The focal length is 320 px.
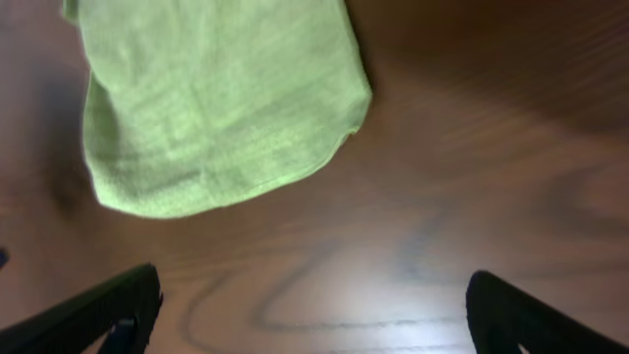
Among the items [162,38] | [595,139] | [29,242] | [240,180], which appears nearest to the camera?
[595,139]

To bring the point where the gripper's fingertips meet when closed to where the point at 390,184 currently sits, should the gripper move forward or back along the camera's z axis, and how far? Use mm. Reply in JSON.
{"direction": "forward", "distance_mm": 121}

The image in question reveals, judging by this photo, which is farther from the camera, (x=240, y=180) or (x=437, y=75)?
(x=240, y=180)

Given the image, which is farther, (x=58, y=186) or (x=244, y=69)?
(x=58, y=186)

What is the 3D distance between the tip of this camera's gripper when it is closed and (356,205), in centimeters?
13.8

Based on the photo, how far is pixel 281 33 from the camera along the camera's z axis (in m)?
0.239

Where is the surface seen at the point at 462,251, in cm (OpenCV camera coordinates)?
(9.4, 4.7, 19.9)

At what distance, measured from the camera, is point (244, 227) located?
27.3cm

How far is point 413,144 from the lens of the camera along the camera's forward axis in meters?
0.208

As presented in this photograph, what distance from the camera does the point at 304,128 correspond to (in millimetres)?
231

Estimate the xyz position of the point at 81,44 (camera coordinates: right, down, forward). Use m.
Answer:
(-0.266, -0.151, 0.364)

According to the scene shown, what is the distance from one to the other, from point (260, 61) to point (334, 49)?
64 mm

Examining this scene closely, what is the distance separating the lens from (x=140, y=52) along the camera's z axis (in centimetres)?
31.5

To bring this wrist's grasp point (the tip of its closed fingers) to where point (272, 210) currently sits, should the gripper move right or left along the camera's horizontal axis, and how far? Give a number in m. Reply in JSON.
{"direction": "left", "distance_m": 0.031}

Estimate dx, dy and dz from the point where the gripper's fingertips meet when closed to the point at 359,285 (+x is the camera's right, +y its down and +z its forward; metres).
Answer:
(0.034, 0.044, 0.135)

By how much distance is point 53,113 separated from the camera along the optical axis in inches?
15.64

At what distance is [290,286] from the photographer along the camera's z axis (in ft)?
0.839

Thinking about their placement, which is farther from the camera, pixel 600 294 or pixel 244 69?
pixel 244 69

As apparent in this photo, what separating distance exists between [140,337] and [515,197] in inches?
7.69

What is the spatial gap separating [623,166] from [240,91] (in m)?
0.248

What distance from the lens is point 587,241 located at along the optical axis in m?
0.171

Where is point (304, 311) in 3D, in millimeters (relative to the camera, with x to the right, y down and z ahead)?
(-6, 107, 251)

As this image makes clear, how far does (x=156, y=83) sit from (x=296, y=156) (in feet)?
0.564

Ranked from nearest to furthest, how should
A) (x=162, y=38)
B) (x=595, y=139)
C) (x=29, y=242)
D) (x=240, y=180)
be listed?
1. (x=595, y=139)
2. (x=240, y=180)
3. (x=162, y=38)
4. (x=29, y=242)

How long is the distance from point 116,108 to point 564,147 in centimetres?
38.2

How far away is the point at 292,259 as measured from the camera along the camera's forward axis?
0.253m

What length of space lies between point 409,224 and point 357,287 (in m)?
0.061
